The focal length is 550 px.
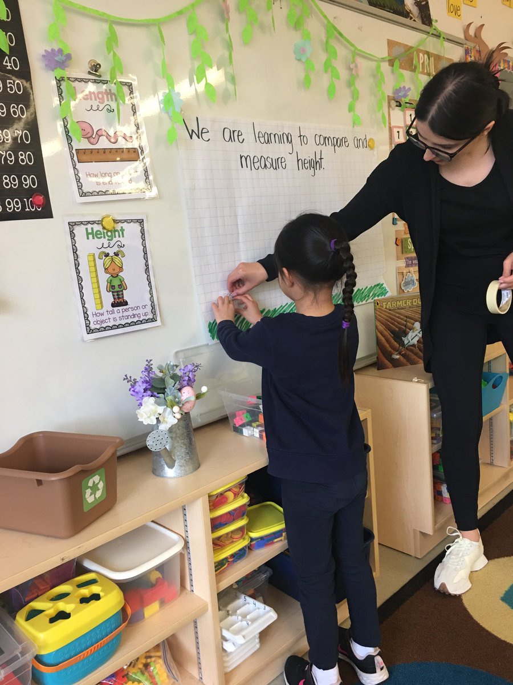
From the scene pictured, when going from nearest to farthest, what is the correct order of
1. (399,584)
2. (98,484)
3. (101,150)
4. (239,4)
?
(98,484) < (101,150) < (239,4) < (399,584)

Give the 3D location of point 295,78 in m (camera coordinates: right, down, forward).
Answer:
(0.11, -0.75, 1.56)

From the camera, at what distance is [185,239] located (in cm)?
134

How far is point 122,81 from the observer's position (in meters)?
1.19

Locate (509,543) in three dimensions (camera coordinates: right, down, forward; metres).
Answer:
(0.83, 0.66, 1.81)

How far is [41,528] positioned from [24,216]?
23.1 inches

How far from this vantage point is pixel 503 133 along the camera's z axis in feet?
4.57

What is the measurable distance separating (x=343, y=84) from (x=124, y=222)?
929 mm

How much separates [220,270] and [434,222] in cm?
58

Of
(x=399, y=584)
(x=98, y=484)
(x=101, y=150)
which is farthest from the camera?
(x=399, y=584)

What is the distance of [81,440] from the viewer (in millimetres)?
1082

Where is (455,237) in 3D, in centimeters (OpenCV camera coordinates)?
(54, -28, 150)

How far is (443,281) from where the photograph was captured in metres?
1.59

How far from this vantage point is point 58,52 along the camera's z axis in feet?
3.55

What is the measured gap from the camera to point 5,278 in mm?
1063

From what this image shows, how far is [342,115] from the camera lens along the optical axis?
1726 millimetres

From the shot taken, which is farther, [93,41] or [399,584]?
[399,584]

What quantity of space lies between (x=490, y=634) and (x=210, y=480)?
0.88 m

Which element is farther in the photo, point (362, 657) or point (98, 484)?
point (362, 657)

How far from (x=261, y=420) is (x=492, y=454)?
125 cm

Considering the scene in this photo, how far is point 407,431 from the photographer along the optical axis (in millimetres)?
1749

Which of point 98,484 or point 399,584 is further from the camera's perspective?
point 399,584

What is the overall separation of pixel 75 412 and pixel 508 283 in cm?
113
